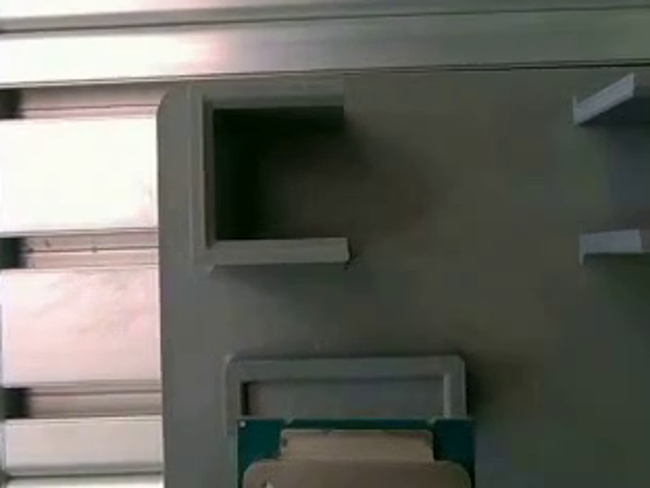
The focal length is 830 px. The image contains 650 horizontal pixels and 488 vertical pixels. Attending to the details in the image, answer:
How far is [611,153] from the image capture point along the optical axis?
0.698 ft

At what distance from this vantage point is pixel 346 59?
0.219 metres

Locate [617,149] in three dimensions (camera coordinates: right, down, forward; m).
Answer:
(0.075, -0.024, 0.213)

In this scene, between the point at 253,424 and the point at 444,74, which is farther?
the point at 444,74

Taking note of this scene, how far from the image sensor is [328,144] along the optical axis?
0.213 meters

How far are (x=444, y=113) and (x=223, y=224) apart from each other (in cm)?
6.6

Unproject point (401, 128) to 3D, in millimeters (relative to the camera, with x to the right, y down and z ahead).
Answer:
(20, -30, 213)

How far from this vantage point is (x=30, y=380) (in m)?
0.218

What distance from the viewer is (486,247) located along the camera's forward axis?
0.697 feet

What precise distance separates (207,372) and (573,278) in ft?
0.316

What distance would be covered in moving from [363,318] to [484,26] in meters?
0.084

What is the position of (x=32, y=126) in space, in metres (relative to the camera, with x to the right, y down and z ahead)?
(-0.078, -0.032, 0.218)

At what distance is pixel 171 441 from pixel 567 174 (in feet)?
0.399

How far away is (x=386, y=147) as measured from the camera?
21.3 cm

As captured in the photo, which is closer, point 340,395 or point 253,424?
point 253,424

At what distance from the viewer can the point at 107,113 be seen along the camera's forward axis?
22.0 centimetres

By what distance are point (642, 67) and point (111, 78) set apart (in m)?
0.140

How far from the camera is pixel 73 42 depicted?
21.8cm

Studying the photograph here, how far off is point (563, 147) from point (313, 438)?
10.4cm

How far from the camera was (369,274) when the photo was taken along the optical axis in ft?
0.696

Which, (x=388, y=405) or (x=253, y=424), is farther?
(x=388, y=405)
